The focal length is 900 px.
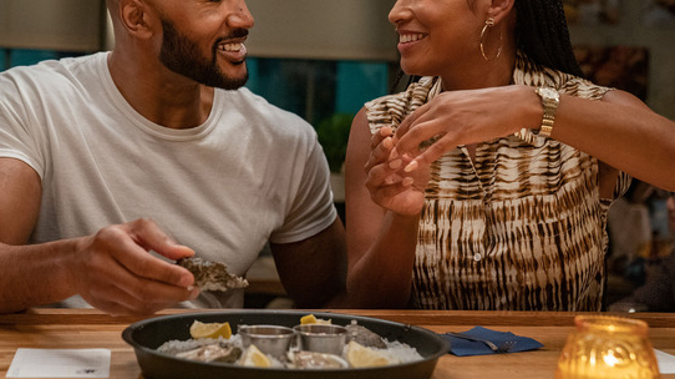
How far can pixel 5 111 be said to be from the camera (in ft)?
5.80

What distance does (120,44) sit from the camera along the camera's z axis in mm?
1976

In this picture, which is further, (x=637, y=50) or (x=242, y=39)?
(x=637, y=50)

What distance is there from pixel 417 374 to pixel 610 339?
0.70ft

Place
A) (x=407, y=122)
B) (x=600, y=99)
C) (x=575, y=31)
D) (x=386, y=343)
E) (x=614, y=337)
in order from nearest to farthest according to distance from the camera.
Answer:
(x=614, y=337), (x=386, y=343), (x=407, y=122), (x=600, y=99), (x=575, y=31)

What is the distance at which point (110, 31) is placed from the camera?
223 inches

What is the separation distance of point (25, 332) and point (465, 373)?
65cm

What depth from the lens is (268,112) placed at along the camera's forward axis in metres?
2.09

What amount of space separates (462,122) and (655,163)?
16.4 inches

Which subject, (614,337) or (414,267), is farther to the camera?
(414,267)

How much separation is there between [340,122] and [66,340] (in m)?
3.66

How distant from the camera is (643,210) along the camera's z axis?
4995 mm

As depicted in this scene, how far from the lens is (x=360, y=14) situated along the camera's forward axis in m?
6.26

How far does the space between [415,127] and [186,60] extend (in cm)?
68

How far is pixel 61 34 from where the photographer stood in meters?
5.89

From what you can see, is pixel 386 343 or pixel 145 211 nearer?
pixel 386 343

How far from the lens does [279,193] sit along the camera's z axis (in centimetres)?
202

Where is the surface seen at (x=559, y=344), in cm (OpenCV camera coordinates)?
(34, 24, 140)

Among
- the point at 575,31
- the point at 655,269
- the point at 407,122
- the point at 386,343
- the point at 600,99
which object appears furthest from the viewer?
the point at 575,31

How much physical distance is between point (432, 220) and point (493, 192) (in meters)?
0.13

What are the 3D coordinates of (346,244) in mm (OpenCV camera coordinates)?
(20, 125, 2033)

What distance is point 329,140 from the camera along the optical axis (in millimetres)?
4794

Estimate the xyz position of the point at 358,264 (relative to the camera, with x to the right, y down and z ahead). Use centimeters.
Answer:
(4, 15, 175)
